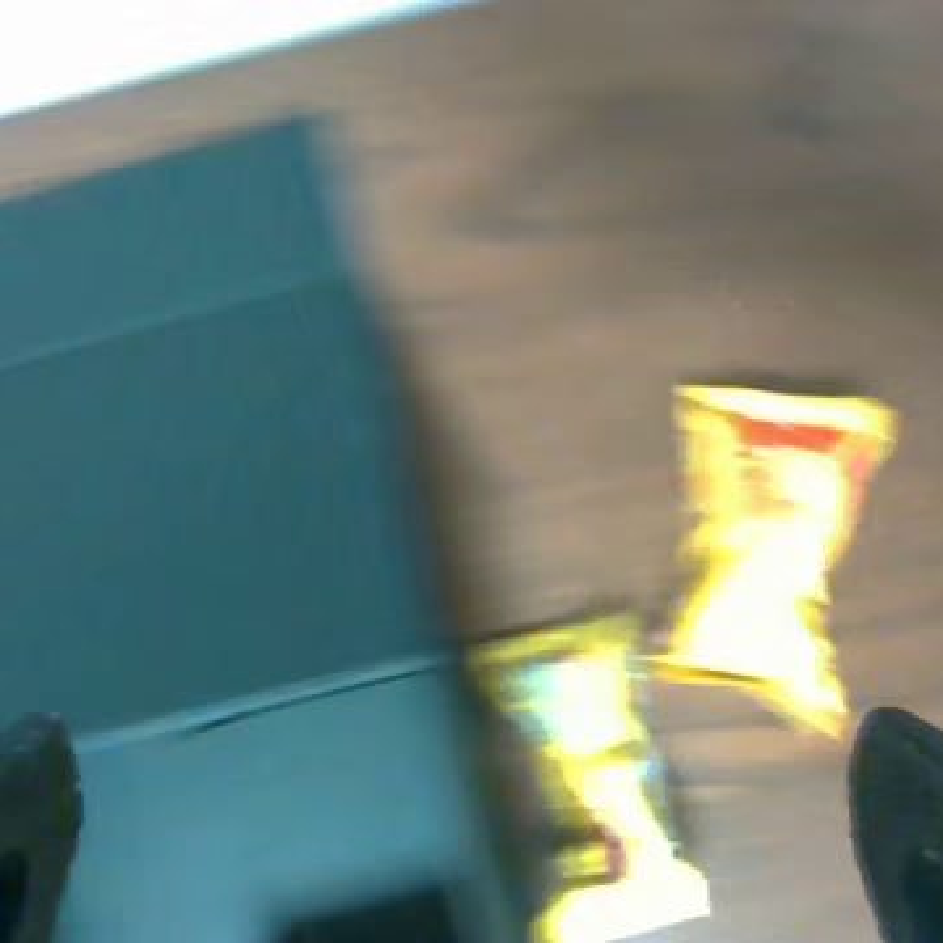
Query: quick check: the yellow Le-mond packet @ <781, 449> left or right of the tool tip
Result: right
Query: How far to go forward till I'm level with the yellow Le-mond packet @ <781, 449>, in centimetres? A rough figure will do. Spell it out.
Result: twenty-four centimetres
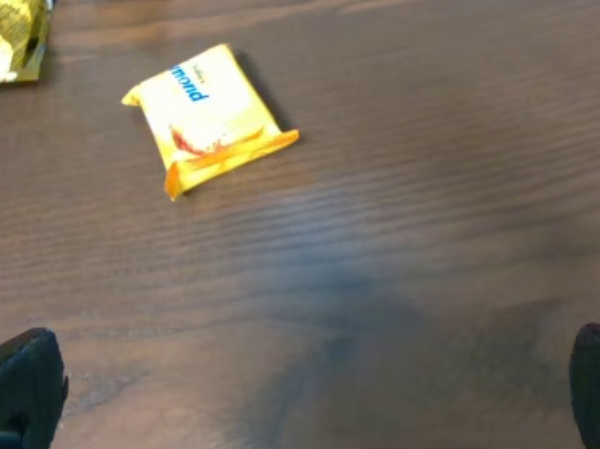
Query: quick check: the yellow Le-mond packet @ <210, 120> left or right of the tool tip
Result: left
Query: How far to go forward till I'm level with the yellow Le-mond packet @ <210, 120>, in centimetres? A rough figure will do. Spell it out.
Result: fifteen centimetres
